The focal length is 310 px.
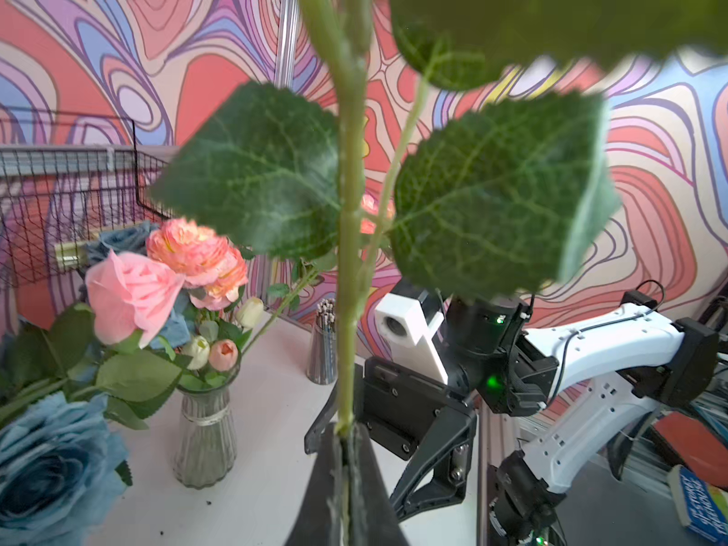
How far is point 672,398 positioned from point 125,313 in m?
0.62

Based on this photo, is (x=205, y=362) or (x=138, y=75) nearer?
(x=205, y=362)

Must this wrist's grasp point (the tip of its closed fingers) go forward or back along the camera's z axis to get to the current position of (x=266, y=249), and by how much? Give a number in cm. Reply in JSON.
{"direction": "back", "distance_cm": 3.2}

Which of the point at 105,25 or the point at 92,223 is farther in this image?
the point at 92,223

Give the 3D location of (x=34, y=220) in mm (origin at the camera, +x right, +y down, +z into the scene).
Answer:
(-480, -72, 407)

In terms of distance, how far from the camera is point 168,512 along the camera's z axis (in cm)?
45.7

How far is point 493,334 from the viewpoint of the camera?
31.2cm

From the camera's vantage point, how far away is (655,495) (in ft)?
2.38

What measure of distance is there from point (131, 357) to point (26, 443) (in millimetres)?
60

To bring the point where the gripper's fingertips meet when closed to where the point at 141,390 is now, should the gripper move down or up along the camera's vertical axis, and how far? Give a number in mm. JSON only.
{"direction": "down", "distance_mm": 26}

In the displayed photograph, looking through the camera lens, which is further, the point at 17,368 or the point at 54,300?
the point at 54,300

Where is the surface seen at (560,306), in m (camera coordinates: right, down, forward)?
(0.442, 0.071, 0.732)

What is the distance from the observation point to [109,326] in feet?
0.57

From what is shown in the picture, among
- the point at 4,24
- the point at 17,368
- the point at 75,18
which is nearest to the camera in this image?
the point at 17,368

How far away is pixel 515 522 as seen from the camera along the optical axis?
53.8 cm

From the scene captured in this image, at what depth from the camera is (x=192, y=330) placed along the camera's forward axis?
1.156 feet

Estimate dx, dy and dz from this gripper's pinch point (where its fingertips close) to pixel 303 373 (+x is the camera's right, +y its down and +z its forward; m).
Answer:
(-0.150, 0.190, 0.674)

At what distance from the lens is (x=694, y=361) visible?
0.41m

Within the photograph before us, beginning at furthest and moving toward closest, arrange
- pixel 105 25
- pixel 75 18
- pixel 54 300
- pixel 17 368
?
pixel 54 300 → pixel 105 25 → pixel 75 18 → pixel 17 368

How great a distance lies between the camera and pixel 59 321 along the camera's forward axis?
21.5cm

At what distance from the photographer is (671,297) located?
0.66 meters

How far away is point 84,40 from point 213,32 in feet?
0.80

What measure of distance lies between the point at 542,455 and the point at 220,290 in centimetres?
55.3

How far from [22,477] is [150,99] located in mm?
566

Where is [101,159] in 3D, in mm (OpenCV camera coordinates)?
(-394, -159, 424)

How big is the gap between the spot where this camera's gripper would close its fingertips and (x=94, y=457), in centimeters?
18.7

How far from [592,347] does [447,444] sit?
0.864 ft
